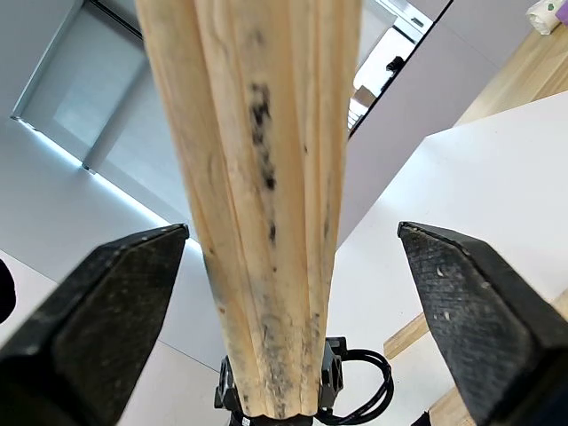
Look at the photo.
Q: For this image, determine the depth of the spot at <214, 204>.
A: Around 7.1 cm
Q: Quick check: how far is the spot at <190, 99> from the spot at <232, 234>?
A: Around 3.5 cm
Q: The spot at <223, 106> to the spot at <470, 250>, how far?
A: Around 6.7 cm
